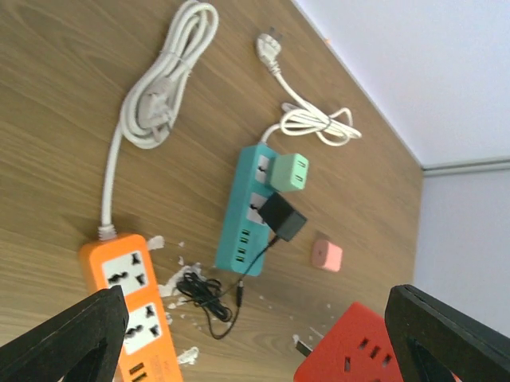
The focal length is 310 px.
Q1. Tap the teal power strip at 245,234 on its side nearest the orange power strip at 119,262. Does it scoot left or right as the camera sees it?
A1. right

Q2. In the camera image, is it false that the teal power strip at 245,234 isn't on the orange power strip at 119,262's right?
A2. yes

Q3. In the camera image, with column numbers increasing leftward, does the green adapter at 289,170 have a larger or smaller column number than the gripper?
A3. smaller

